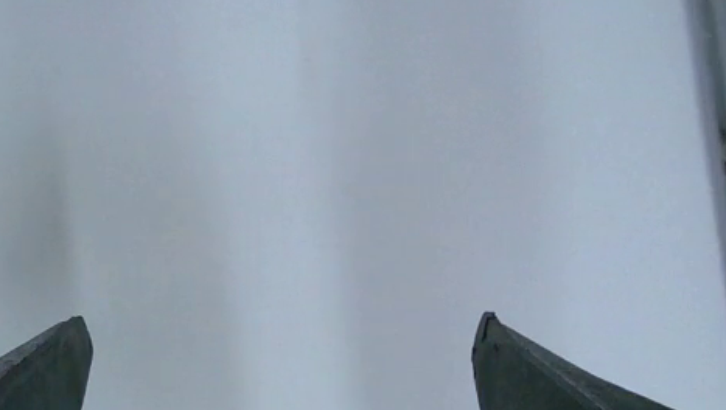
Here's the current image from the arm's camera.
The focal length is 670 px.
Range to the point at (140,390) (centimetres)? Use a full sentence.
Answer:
Measured from the camera, the point at (140,390) is 34.9 cm away.
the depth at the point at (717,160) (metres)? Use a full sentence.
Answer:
The camera sees the point at (717,160) at a depth of 0.408 m.
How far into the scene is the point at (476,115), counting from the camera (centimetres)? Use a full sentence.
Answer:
Measured from the camera, the point at (476,115) is 39.2 cm away.
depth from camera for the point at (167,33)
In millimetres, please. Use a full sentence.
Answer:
From the lens, the point at (167,33) is about 377 mm away.
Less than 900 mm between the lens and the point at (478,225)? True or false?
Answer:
true
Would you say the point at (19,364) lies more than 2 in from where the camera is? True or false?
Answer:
true
